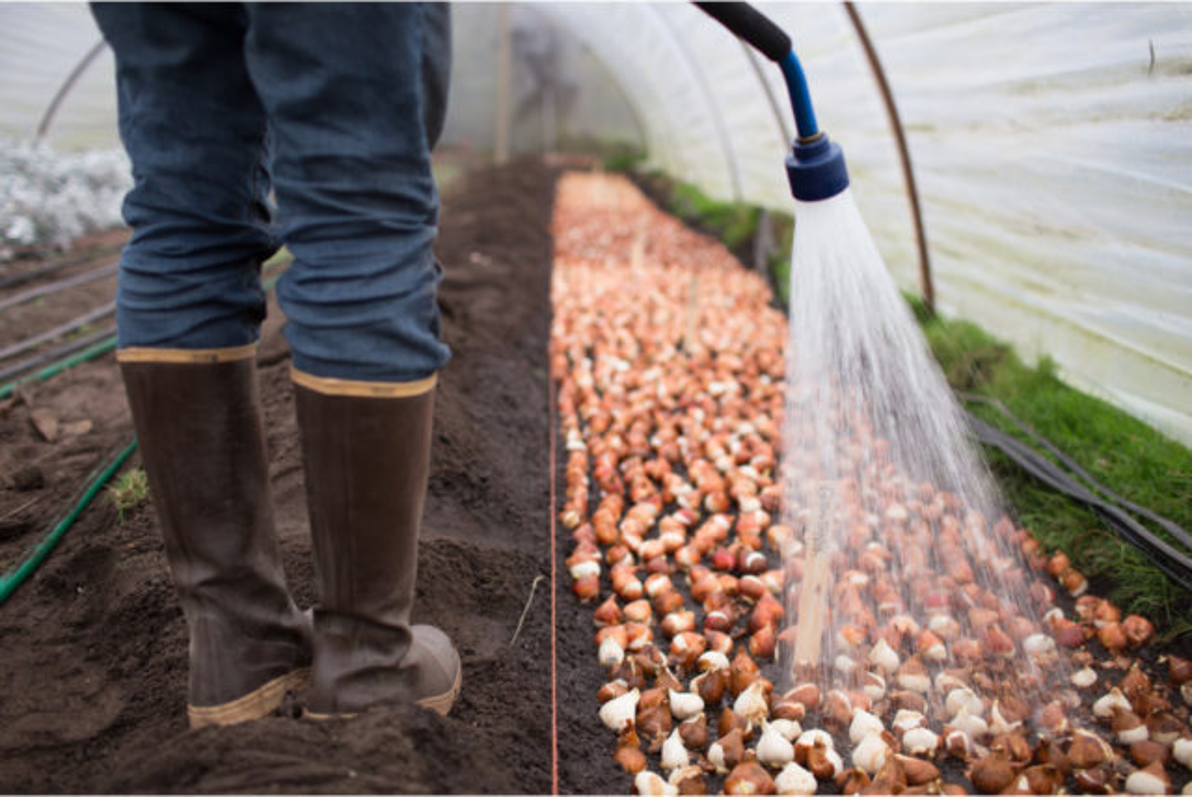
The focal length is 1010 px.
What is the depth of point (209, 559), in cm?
96.8
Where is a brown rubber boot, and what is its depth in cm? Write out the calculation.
Pixel: (218, 526)
Edges: (181, 351), (256, 715)
Size in pixels = sqrt((256 - 181)^2 + (715 - 351)^2) = 372 px
Real size ≈ 35.9 cm
Distance = focal length * real size / size in pixels = 1010 * 35.9 / 372 = 97.5 cm
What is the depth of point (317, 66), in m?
0.82
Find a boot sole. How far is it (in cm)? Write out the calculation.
Pixel: (425, 702)
Edges: (302, 717), (459, 693)
Size in pixels = sqrt((459 - 302)^2 + (717 - 693)^2) = 159 px
Real size ≈ 16.5 cm
Distance = focal length * real size / size in pixels = 1010 * 16.5 / 159 = 104.8 cm
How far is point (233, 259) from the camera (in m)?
0.97
